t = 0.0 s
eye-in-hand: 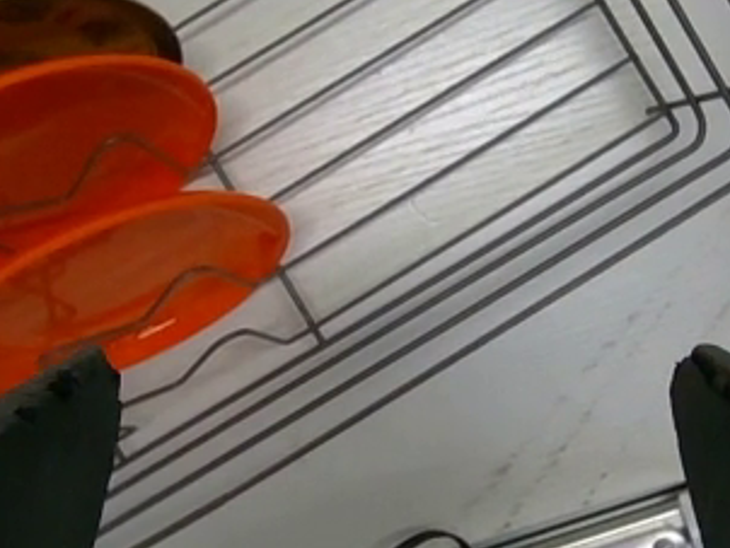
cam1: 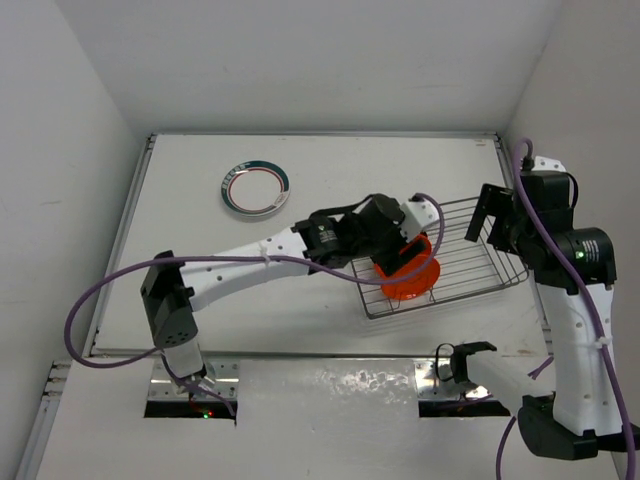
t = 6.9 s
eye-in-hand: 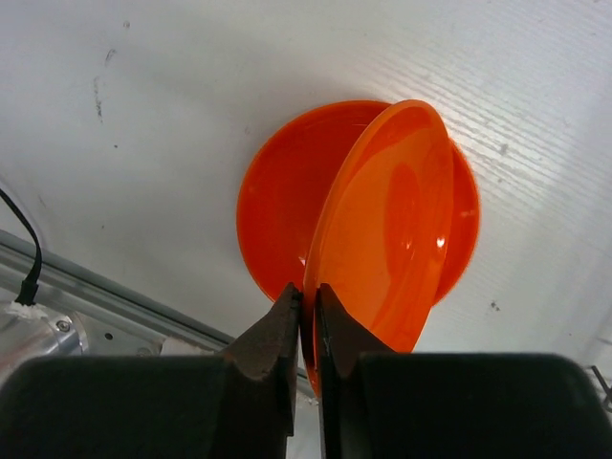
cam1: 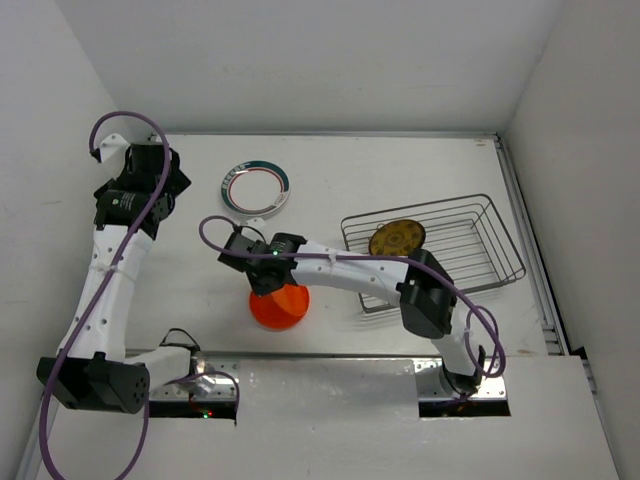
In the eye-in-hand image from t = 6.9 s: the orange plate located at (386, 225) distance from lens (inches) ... 7
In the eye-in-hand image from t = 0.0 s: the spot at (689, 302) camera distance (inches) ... 18
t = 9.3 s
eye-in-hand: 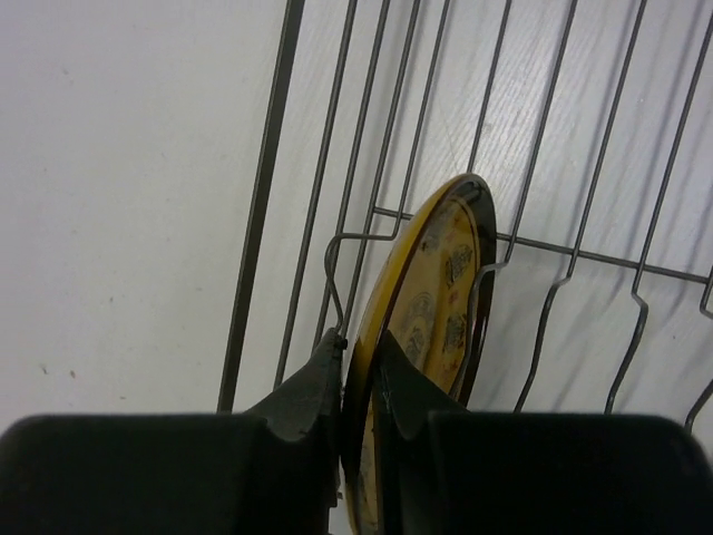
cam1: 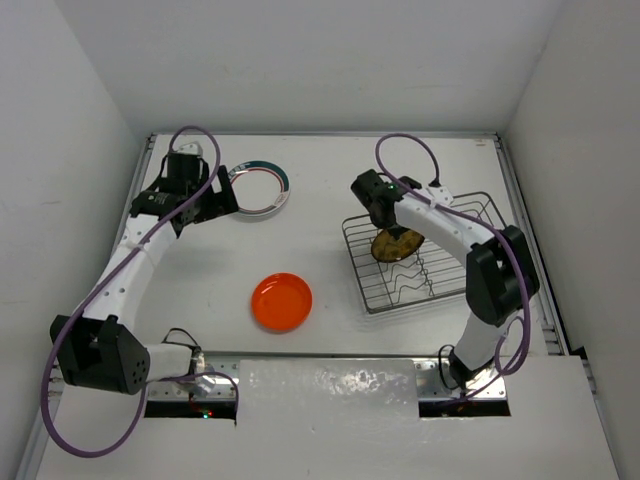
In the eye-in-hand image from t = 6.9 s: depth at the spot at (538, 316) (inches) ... 10
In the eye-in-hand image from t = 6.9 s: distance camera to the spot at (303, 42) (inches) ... 8
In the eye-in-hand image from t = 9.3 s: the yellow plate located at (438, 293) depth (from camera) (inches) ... 8
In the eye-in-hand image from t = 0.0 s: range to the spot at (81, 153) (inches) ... 15
